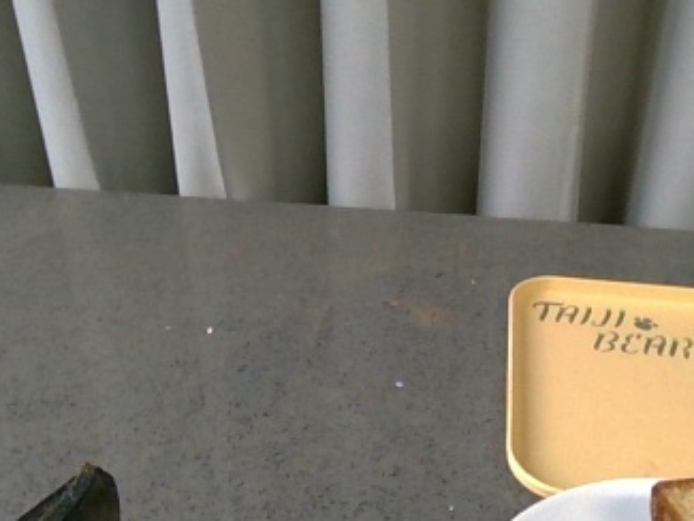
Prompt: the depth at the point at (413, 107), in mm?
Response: 705mm.

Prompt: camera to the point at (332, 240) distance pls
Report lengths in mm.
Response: 699mm.

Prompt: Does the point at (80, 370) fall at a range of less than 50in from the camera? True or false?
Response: True.

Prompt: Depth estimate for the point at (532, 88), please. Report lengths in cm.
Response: 65.8cm.

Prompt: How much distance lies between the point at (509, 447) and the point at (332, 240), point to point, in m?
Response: 0.295m.

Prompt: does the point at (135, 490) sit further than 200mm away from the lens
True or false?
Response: True.

